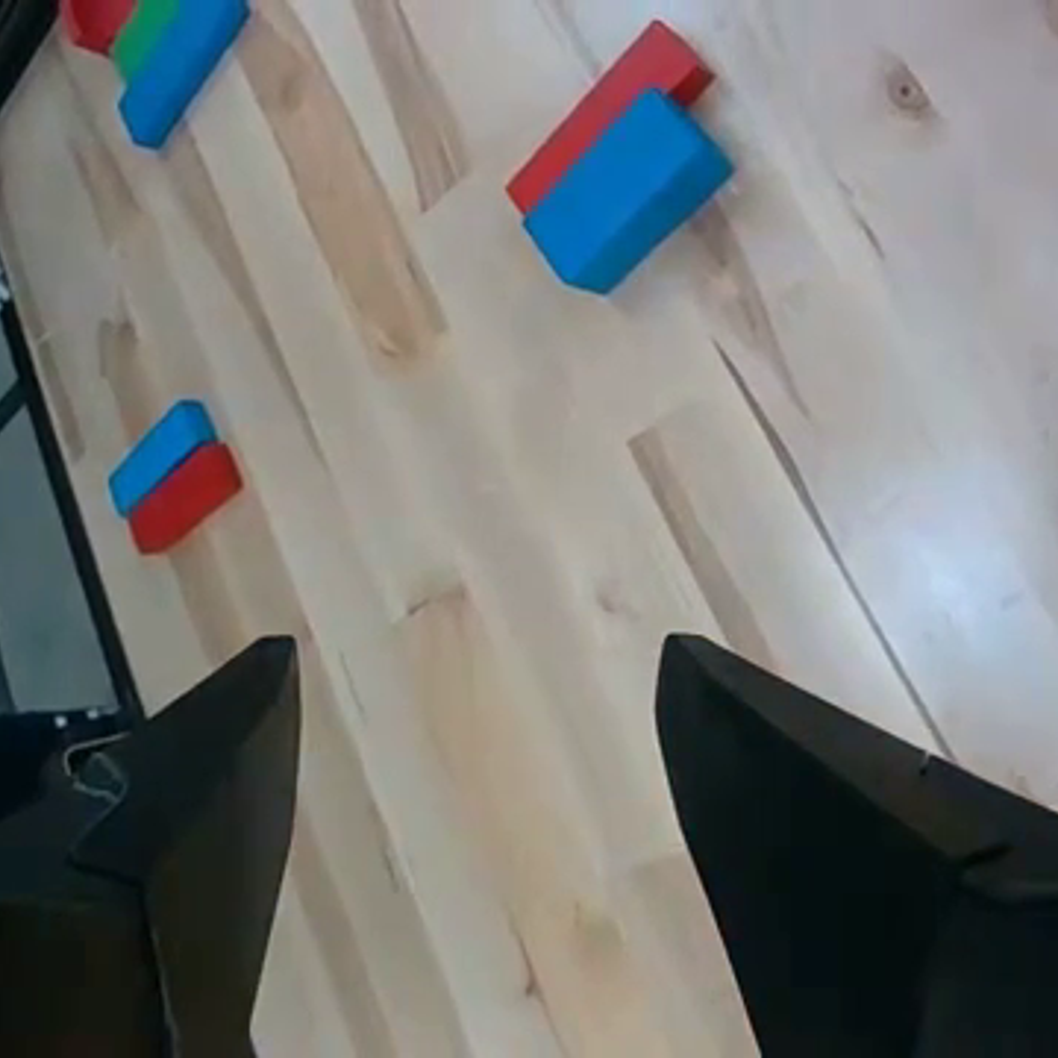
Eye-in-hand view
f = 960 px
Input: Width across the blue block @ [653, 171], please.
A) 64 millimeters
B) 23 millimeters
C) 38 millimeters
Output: C)
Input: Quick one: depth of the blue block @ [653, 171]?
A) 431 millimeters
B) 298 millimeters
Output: B)
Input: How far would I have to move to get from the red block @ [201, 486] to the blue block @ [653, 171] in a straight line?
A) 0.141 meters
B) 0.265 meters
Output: B)
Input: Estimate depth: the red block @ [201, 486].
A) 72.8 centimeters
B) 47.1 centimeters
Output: B)
